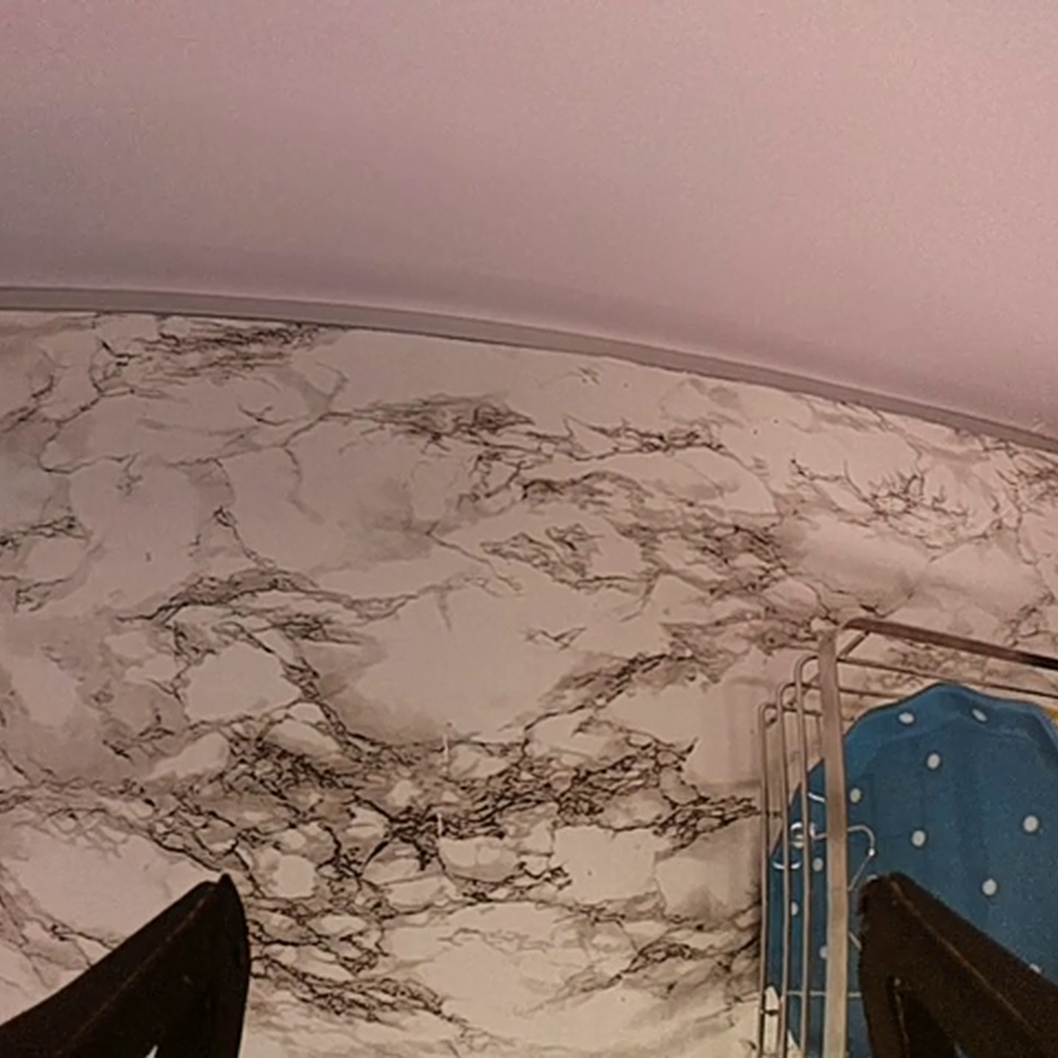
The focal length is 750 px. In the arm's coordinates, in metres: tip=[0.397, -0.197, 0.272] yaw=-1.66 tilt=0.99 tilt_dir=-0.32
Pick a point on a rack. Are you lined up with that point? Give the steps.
Rack: at (871, 662)
Spot straight below the gripper: (374, 932)
Error right in the picture ~ 0.316 m
Error up in the picture ~ 0.165 m
Picture right, in the arm's axes = (cos(yaw), sin(yaw)) = (cos(-1.66), sin(-1.66)) = (-0.089, -0.996)
Picture up, in the arm's axes = (-sin(yaw), cos(yaw)) = (0.996, -0.089)
Move = error right * picture right + error up * picture up = 0.316 * (-0.089, -0.996) + 0.165 * (0.996, -0.089) = (0.136, -0.329) m
Target = tip + move = (0.397, -0.197) + (0.136, -0.329) = (0.533, -0.526) m
Distance to move = sqrt(0.136**2 + (-0.329)**2) = 0.356 m
Lined up (within 0.02 m)? 0.356 >= 0.02, so no
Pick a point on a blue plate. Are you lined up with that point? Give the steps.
Blue plate: at (975, 803)
Spot straight below the gripper: (374, 932)
Error right in the picture ~ 0.240 m
Error up in the picture ~ 0.038 m
Picture right, in the arm's axes = (cos(yaw), sin(yaw)) = (cos(-1.66), sin(-1.66)) = (-0.089, -0.996)
Picture up, in the arm's axes = (-sin(yaw), cos(yaw)) = (0.996, -0.089)
Move = error right * picture right + error up * picture up = 0.240 * (-0.089, -0.996) + 0.038 * (0.996, -0.089) = (0.016, -0.242) m
Target = tip + move = (0.397, -0.197) + (0.016, -0.242) = (0.413, -0.439) m
Distance to move = sqrt(0.016**2 + (-0.242)**2) = 0.243 m
Lined up (within 0.02 m)? 0.243 >= 0.02, so no
